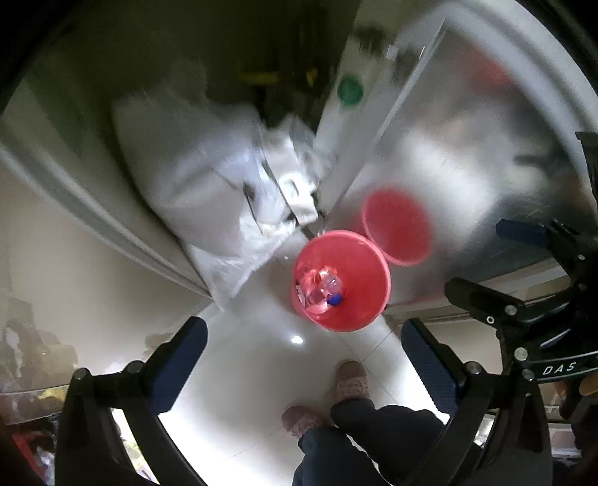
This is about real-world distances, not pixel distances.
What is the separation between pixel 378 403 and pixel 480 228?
2.031ft

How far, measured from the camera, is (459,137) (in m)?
0.20

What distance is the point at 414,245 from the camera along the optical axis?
1.322 feet

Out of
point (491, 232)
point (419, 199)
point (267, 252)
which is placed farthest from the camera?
point (267, 252)

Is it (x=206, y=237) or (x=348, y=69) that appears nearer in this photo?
(x=348, y=69)

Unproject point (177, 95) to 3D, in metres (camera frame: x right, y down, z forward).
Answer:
(-0.158, -0.201, 0.211)

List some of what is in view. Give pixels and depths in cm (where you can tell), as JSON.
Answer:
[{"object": "clear plastic bottle", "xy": [328, 286]}, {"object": "shiny metal panel", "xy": [467, 168], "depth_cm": 22.1}, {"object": "red bin", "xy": [358, 268], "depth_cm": 55.4}]

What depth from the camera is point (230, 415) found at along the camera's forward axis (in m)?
0.52

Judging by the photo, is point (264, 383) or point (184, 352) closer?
point (184, 352)

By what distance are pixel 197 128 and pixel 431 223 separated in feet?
1.24

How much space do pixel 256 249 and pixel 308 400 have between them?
0.46 meters

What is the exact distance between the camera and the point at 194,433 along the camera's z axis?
18.73 inches

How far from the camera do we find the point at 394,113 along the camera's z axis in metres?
0.26

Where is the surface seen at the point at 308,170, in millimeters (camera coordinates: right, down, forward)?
(16, -176, 473)

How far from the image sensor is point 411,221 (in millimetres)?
373

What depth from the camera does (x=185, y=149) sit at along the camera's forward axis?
0.24 meters

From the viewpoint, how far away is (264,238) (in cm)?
54.9

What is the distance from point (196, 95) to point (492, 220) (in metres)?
0.45
